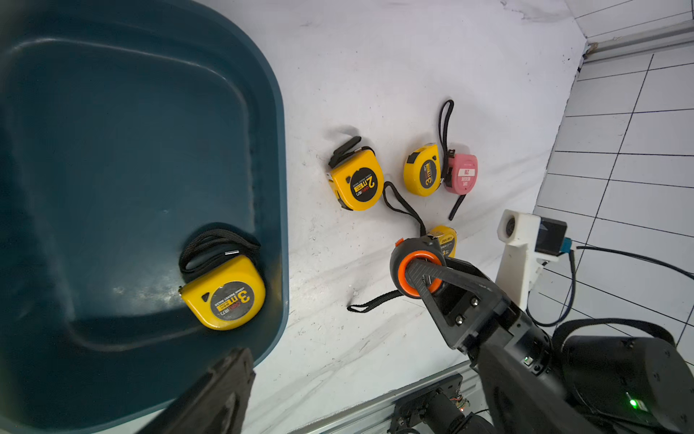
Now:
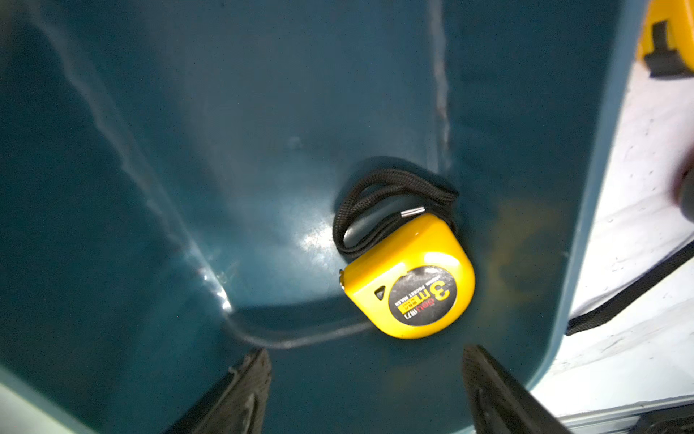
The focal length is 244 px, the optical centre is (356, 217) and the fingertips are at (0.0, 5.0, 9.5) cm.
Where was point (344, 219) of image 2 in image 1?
[188, 253]
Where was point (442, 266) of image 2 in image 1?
[246, 282]
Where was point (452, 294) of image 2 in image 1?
[251, 299]
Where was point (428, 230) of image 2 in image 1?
[239, 262]
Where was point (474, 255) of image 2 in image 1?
[266, 278]
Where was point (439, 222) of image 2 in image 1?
[246, 258]
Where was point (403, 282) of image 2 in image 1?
[221, 290]
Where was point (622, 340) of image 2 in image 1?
[369, 342]
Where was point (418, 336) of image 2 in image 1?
[229, 328]
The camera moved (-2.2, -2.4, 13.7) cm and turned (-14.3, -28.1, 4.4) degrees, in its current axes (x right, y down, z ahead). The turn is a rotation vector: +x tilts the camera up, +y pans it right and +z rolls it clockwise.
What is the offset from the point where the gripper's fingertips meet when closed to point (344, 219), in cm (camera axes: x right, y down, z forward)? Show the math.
Same point in image 1: (188, 253)
Lens distortion: small, but non-square pixels can throw off triangulation
Depth ≈ 12.4 cm
Right of the camera = (x − centre x) × depth / focal length = (344 − 356) × 12.4 / 244 = -0.6 cm
Down from the camera = (y − centre y) × depth / focal length = (219 − 217) × 12.4 / 244 = 0.1 cm
From the fingertips = (right, down, depth) − fingertips = (-0.6, 0.1, 12.4) − (0.0, 5.0, 9.5) = (-0.6, -4.9, 2.9) cm
Is that point where the fingertips would close? no
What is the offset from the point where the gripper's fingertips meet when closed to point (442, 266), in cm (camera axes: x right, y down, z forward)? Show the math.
Same point in image 1: (246, 282)
Lens distortion: small
Without the rotation = (246, 282) rotated by (14.3, 28.1, -4.4) degrees = (377, 219)
Parallax in x = 377 − 442 = -65 px
Pixels from centre = 377 − 356 = 21 px
Depth = (focal length × move right − pixels from centre × move ahead) / parallax = (244 × (-2.2) − 21 × 13.7) / (-65) = (-536.8 − 287.7) / (-65) = -824.5 / (-65) = 12.7 cm
Right of the camera ≈ 4.5 cm
Down from the camera ≈ 2.4 cm
From the fingertips = (right, down, depth) − fingertips = (4.5, 2.4, 12.7) − (0.0, 5.0, 9.5) = (4.5, -2.6, 3.2) cm
Is that point where the fingertips would close? no
